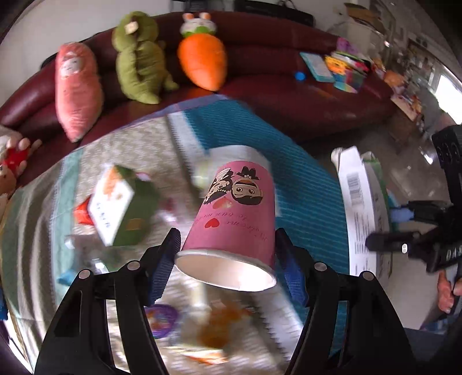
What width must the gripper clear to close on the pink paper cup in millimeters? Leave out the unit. 50
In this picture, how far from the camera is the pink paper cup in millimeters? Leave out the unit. 82
